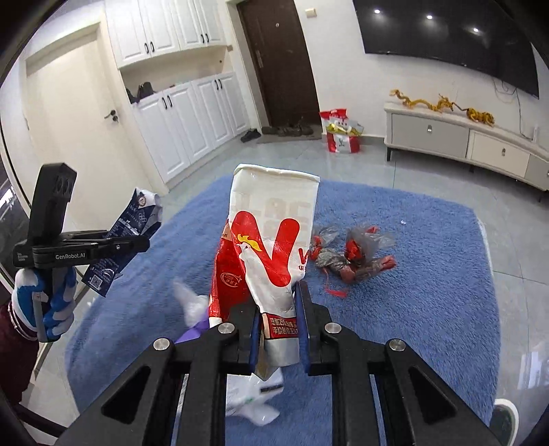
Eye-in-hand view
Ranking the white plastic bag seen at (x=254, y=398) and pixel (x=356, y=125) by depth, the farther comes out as pixel (x=356, y=125).
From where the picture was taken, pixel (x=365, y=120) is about 1461 mm away.
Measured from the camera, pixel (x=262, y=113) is 2464 mm away.
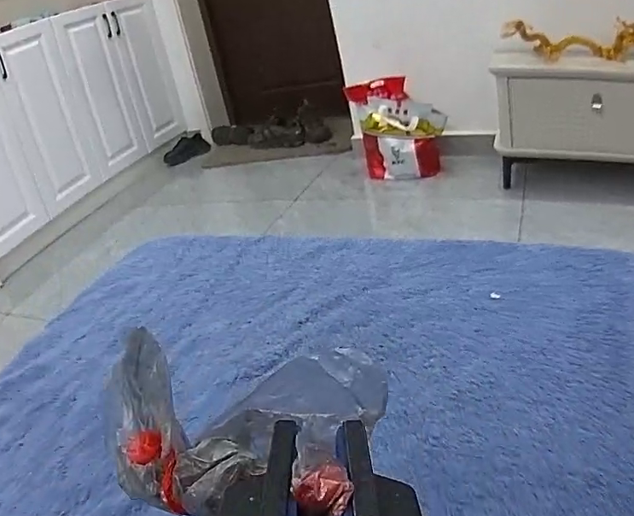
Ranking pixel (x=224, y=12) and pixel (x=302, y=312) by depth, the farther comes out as pixel (x=224, y=12).
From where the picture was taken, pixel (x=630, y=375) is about 294 mm away.
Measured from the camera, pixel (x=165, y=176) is 2548 mm away.
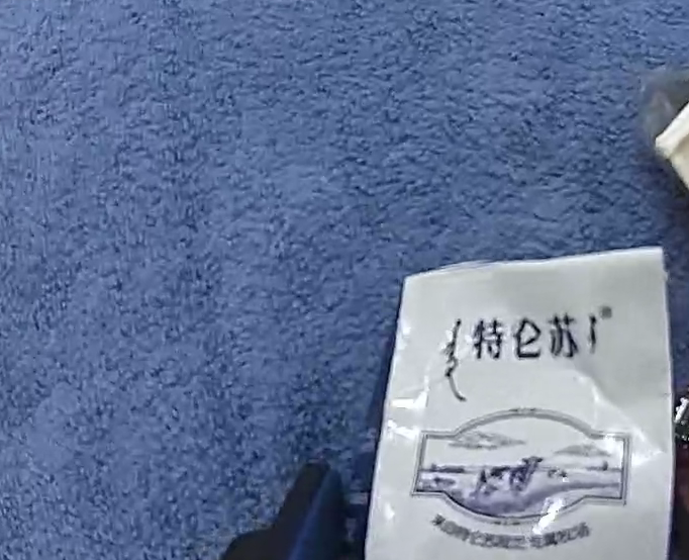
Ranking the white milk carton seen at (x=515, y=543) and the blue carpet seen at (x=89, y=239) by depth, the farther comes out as the blue carpet.
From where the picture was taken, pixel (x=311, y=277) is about 145 mm away.
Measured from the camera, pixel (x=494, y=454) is 104 mm away.
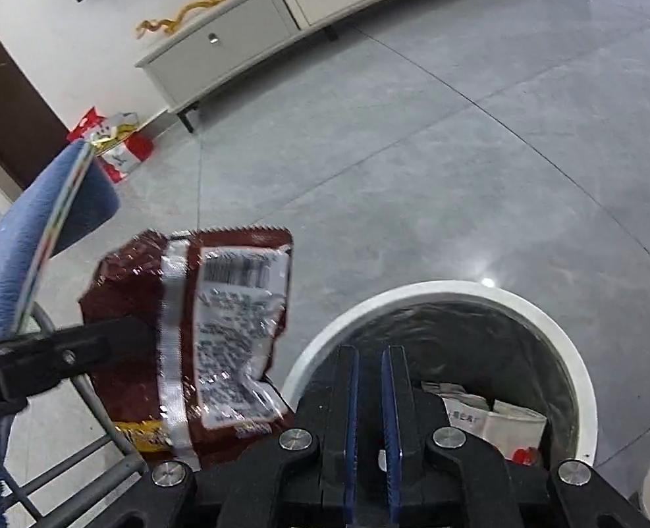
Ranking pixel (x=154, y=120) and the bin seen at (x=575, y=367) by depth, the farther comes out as pixel (x=154, y=120).
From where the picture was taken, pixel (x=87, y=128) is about 1586 mm away.
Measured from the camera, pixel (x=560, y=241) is 572 mm away.
